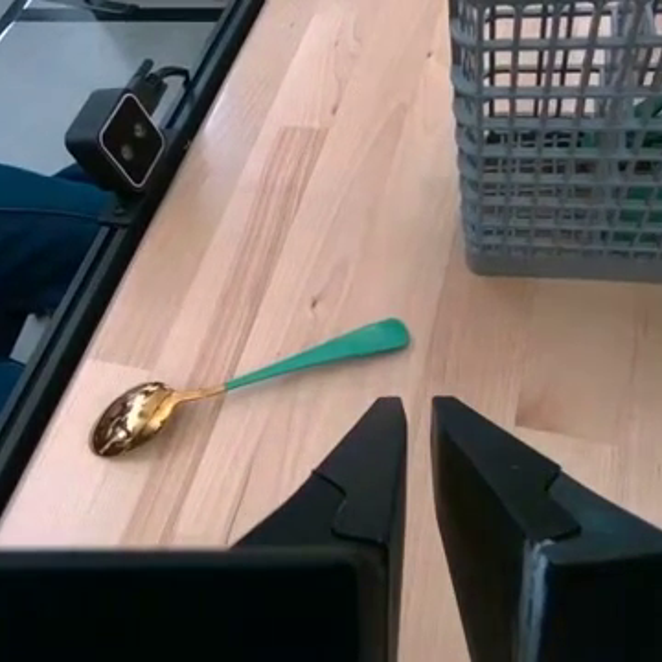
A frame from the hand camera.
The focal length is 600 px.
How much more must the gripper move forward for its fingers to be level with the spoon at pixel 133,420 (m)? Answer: About 0.166 m.
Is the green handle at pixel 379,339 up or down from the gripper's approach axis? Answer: Down.
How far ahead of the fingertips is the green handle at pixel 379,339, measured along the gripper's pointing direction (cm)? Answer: About 18.4 cm.
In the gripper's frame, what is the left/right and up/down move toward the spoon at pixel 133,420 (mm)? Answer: Left 121 mm; down 91 mm.
